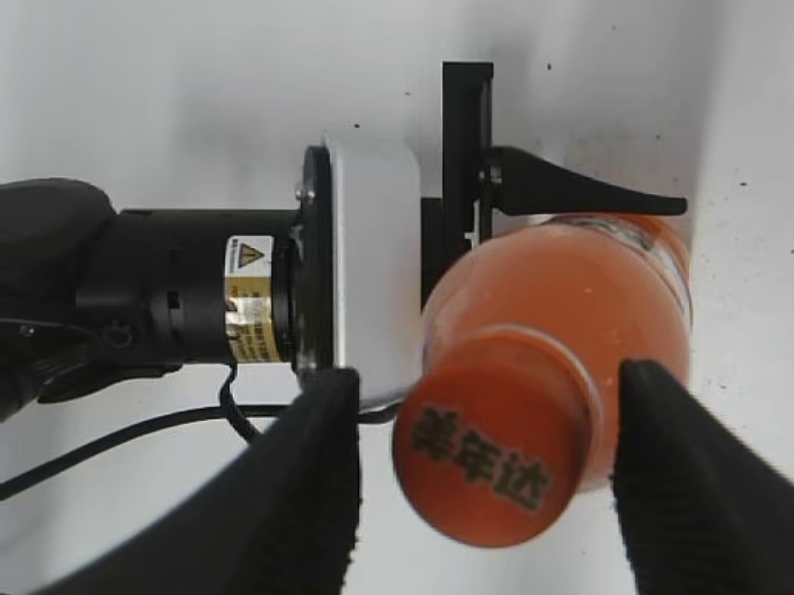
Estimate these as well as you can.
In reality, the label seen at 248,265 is 15 mm wide.
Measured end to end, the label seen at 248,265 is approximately 43 mm.
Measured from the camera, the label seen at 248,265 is 248 mm away.
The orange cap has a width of 30 mm.
